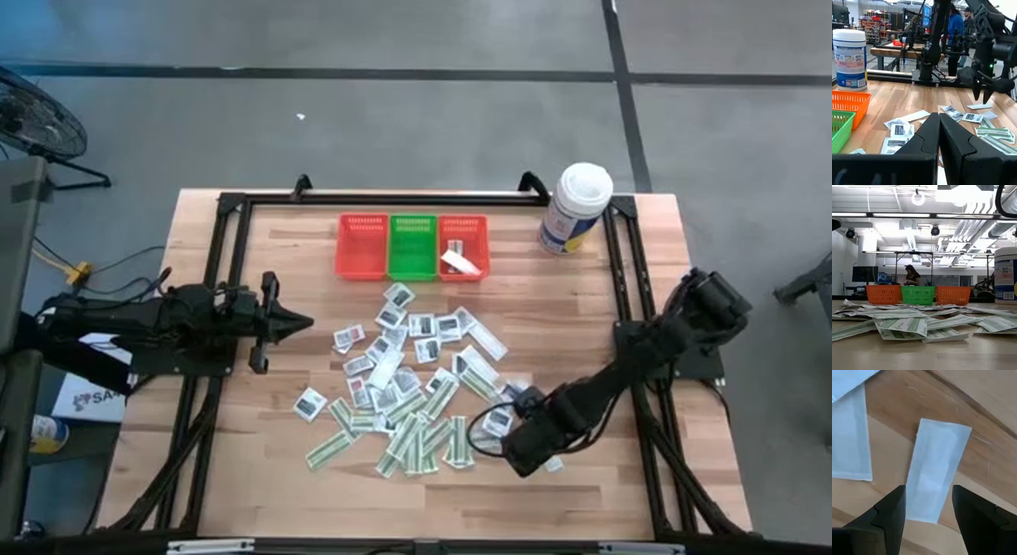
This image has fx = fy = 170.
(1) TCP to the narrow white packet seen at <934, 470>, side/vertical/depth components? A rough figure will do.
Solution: 1 cm right; 0 cm up; 3 cm forward.
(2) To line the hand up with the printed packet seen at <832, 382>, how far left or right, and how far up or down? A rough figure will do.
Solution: 6 cm left; 7 cm up.
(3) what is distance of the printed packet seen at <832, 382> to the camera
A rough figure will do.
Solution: ~10 cm.
